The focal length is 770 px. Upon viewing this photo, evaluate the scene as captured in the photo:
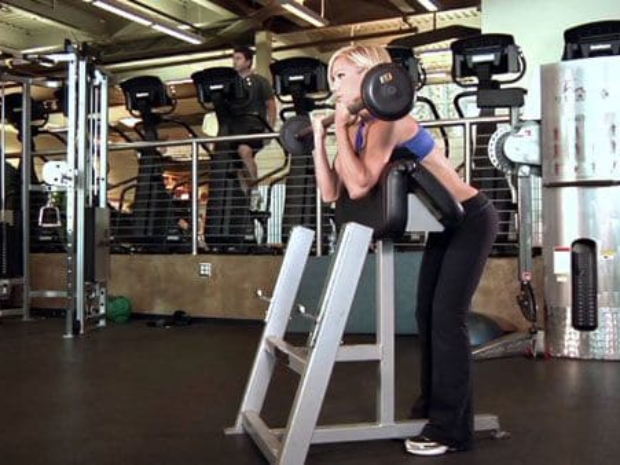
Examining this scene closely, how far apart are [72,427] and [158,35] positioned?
959 cm

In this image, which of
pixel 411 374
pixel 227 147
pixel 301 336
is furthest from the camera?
pixel 227 147

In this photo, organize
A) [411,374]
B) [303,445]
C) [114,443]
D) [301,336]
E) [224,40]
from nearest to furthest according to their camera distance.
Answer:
1. [303,445]
2. [114,443]
3. [411,374]
4. [301,336]
5. [224,40]

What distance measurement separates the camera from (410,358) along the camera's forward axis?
163 inches

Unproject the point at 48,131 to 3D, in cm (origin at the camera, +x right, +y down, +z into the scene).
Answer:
(-237, -92, 705)

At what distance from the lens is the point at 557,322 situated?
13.4 ft

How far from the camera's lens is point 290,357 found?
2256mm

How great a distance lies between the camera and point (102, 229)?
563cm

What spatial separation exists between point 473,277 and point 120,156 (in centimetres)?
1152

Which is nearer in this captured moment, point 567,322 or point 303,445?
point 303,445

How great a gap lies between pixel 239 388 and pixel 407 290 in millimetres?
2043

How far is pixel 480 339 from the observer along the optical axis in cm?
439

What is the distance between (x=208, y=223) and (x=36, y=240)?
1876mm

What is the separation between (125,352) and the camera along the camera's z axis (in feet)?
14.4

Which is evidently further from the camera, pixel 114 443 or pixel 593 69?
pixel 593 69

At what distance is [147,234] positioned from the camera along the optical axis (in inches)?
261

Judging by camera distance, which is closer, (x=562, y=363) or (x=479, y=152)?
(x=562, y=363)

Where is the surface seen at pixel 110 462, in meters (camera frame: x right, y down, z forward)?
(-0.56, 0.65, 2.20)

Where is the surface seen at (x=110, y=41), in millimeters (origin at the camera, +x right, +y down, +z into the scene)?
(-2994, -2862, 11644)

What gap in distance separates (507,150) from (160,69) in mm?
9281

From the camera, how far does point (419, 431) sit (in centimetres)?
235

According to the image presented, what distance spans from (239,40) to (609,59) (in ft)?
25.7

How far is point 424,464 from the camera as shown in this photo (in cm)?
214
